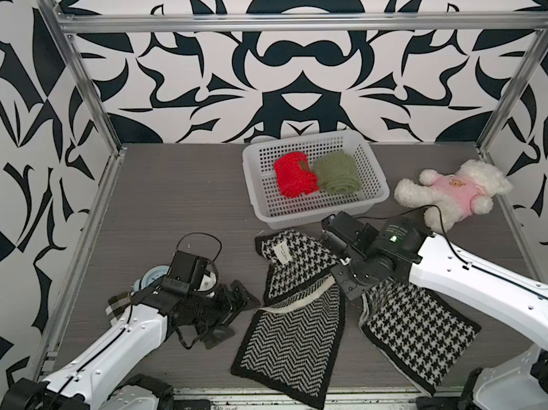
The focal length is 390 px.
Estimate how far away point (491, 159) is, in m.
1.250
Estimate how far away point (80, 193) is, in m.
0.988
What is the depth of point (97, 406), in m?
0.461
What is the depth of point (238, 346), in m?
0.841
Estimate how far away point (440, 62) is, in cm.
105.5
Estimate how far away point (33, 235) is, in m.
0.880
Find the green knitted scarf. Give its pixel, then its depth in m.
(337, 172), 1.061 m
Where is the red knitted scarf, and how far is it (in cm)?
(293, 181), 104.1 cm
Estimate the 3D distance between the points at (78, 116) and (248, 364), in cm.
78.9
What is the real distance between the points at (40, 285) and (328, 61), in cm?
89.8
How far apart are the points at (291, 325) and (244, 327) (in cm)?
10.4
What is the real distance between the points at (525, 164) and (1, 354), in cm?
132.7
